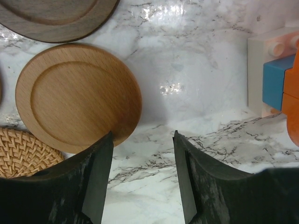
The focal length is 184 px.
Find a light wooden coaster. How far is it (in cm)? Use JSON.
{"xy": [77, 95], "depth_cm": 13.4}
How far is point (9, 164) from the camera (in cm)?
15.1
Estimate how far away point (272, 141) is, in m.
0.20
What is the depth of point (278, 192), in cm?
3.3
